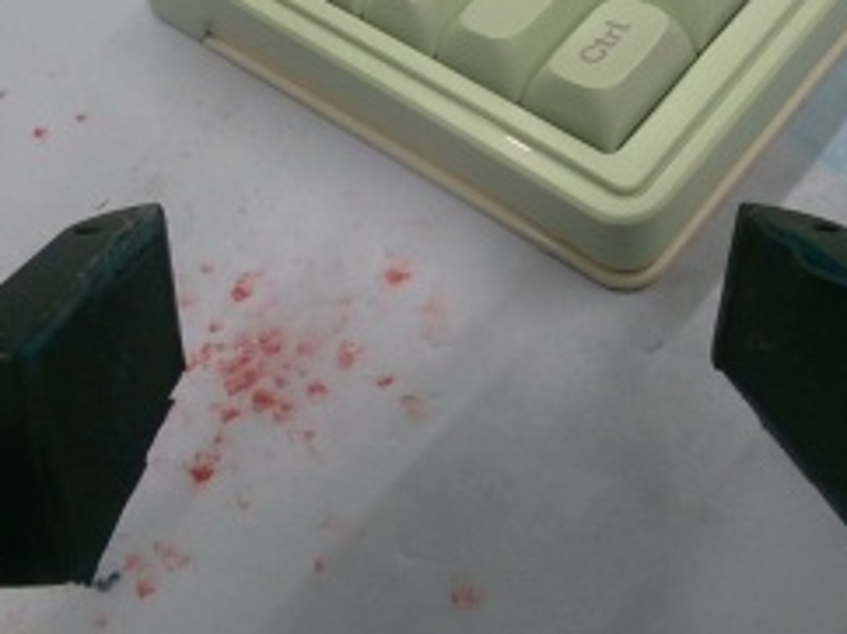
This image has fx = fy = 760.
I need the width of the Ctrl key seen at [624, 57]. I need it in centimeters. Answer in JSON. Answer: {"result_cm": 1.6}
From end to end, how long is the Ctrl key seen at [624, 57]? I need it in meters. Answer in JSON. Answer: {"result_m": 0.023}
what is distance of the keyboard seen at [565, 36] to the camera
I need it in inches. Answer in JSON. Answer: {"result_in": 4.9}
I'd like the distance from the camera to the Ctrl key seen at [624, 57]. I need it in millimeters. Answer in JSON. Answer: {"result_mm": 114}
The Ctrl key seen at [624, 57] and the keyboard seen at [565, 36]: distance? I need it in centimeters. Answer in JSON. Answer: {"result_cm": 1.4}
